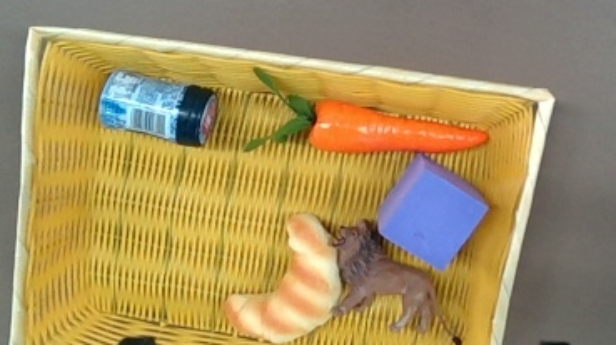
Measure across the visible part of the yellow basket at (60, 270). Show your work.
Real size ≈ 38.3 cm
Edges: (20, 207), (515, 270)
Apparent size = sqrt((515 - 20)^2 + (270 - 207)^2) = 499 px
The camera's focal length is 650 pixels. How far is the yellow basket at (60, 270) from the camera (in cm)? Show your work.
Depth = focal length * real size / apparent size = 650 * 38.3 / 499 = 49.9 cm
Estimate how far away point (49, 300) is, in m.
0.533
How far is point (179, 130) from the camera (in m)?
0.494
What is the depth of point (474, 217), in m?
0.487
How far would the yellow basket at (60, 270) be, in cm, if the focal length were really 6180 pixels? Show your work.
Depth = focal length * real size / apparent size = 6180 * 38.3 / 499 = 474.3 cm
